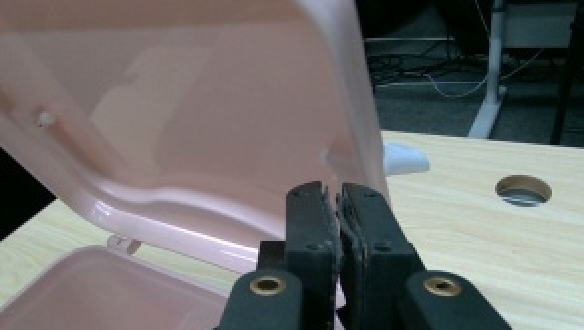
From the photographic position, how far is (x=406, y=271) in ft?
0.243

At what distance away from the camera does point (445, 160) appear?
482mm

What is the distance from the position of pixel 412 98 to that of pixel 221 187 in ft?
5.888

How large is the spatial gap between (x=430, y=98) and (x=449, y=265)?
63.42 inches

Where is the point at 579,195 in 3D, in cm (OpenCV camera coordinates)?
(26.8, 2.9, 39.8)

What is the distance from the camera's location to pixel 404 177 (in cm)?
47.1

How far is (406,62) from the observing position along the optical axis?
220.1 cm

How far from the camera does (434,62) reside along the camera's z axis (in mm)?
2130

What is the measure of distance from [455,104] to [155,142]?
1747 millimetres

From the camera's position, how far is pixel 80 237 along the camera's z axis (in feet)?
1.624

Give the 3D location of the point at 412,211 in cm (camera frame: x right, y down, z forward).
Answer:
(11.9, 4.6, 42.4)

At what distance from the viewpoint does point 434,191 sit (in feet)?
1.449

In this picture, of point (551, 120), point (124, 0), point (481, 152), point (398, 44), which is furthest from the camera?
point (398, 44)

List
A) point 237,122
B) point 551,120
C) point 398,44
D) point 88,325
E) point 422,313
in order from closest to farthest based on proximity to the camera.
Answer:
point 422,313 < point 237,122 < point 88,325 < point 551,120 < point 398,44

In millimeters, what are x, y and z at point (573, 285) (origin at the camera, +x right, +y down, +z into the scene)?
(215, 92, 322)

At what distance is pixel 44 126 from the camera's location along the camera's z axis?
227 mm

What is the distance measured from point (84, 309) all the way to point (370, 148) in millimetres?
244

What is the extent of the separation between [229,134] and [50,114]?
10.9 centimetres

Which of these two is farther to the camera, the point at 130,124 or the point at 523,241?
the point at 523,241

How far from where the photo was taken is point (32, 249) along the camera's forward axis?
0.494 m

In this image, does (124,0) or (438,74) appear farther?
(438,74)

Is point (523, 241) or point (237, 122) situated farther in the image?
point (523, 241)

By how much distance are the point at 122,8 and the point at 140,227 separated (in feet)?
0.493
